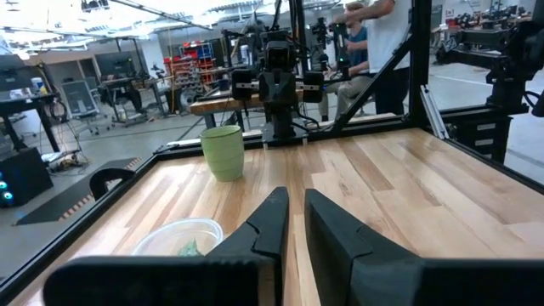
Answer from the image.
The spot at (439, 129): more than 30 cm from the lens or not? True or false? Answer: true
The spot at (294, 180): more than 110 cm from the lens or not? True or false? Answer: false
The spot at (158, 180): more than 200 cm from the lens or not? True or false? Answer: false
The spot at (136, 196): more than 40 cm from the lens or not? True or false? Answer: true
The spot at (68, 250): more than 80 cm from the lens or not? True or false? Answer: false
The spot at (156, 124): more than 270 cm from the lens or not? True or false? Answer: true
